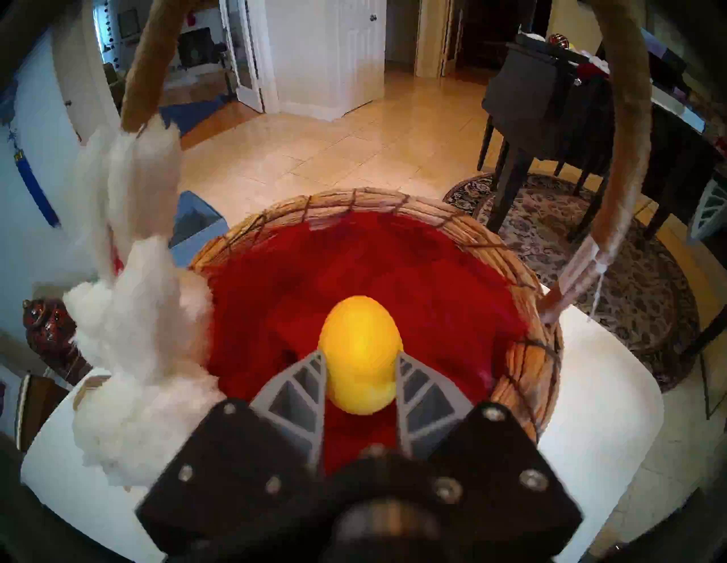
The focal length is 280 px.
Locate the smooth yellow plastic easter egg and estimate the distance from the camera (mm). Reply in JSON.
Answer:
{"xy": [360, 350], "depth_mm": 118}

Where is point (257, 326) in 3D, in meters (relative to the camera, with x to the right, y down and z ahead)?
(-0.063, 0.028, 0.162)

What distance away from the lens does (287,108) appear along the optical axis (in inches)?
111.78

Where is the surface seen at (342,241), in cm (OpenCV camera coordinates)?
(-1.5, -2.9, 19.8)

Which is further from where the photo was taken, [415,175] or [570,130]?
[415,175]

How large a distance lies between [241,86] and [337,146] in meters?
1.89

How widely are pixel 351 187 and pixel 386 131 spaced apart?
1016 millimetres

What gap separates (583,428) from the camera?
21.2cm

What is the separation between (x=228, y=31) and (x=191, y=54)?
139.4 cm

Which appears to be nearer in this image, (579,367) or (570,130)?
(579,367)

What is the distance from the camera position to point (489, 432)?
0.213 ft

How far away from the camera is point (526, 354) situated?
0.13 m

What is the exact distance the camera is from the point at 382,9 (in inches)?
96.88

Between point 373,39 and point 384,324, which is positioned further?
point 373,39

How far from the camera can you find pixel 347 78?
2576 millimetres

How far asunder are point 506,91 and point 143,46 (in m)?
1.34

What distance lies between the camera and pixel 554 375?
12.6 centimetres

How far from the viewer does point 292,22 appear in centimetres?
211.6

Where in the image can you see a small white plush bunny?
[133, 314]
